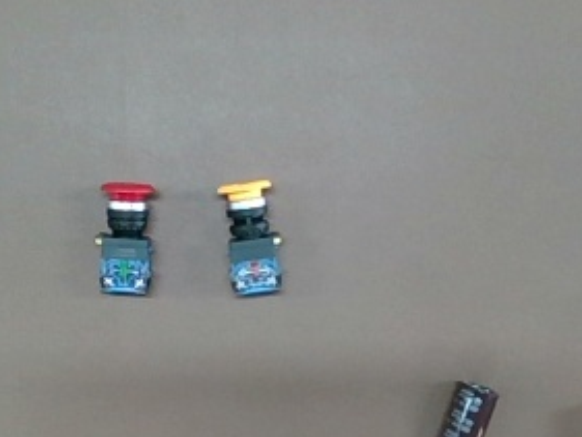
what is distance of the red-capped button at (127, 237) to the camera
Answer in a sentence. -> The red-capped button at (127, 237) has a depth from the camera of 57.0cm.
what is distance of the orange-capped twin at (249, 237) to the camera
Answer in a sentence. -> The orange-capped twin at (249, 237) has a depth from the camera of 57.3cm.
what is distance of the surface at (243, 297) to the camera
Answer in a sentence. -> The surface at (243, 297) has a depth from the camera of 59.8cm.
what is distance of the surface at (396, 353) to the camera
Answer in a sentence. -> The surface at (396, 353) has a depth from the camera of 60.5cm.
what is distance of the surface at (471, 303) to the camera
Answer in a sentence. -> The surface at (471, 303) has a depth from the camera of 60.8cm.
